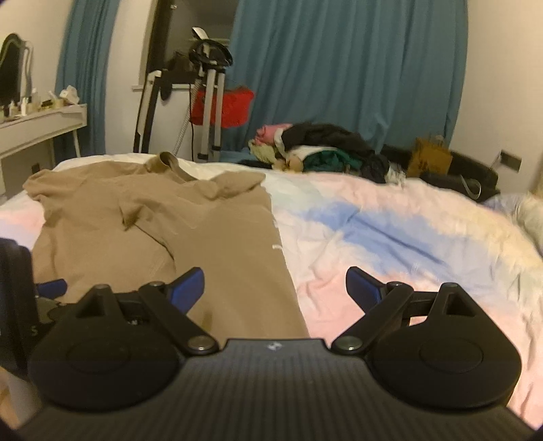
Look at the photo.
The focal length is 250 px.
what is distance of the pastel bedspread at (390, 237) to the camera Answer: 47.1cm.
distance from camera to the surface at (269, 152)? Answer: 135.2cm.
distance from camera to the surface at (220, 211)? Answer: 40.1cm.
Which of these is closer to the viewer: the surface at (104, 64) or the surface at (226, 192)? Answer: The surface at (226, 192).
which one is more distant the surface at (283, 178) or the surface at (412, 125) Answer: The surface at (412, 125).
